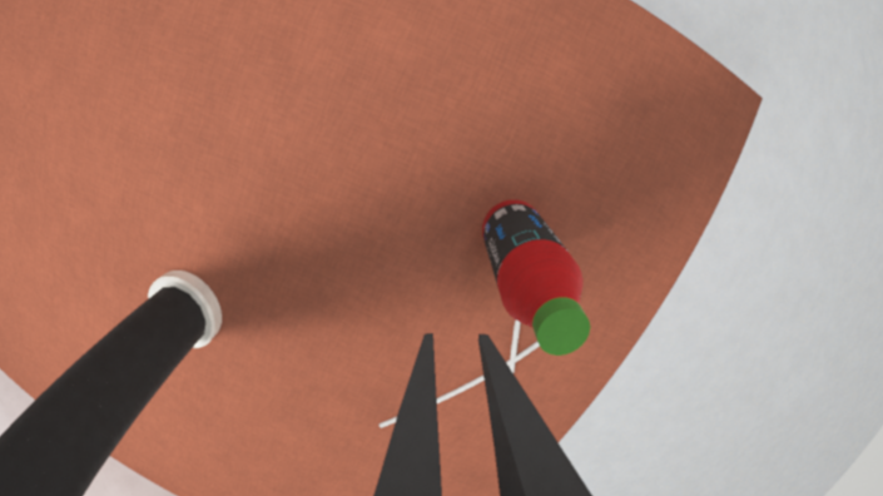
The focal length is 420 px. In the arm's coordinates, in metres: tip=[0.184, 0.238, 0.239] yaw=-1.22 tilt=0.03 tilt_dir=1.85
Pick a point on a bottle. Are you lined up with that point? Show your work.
Bottle: pixel (536, 276)
Spot straight below the gripper: (445, 201)
Gap right in the picture ≈ 0.051 m
Gap up in the picture ≈ -0.007 m
Picture right, in the arm's axes = (cos(yaw), sin(yaw)) = (cos(-1.22), sin(-1.22)) = (0.344, -0.939)
Picture up, in the arm's axes = (-sin(yaw), cos(yaw)) = (0.939, 0.344)
Move = gap right * picture right + gap up * picture up = 0.051 * (0.344, -0.939) + (-0.007) * (0.939, 0.344) = (0.011, -0.050) m
Target = tip + move = (0.184, 0.238) + (0.011, -0.050) = (0.195, 0.188) m
Length of the move = sqrt(0.011^2 + (-0.050)^2) = 0.051 m
Lined up (within 0.02 m)? 0.051 >= 0.02, so no
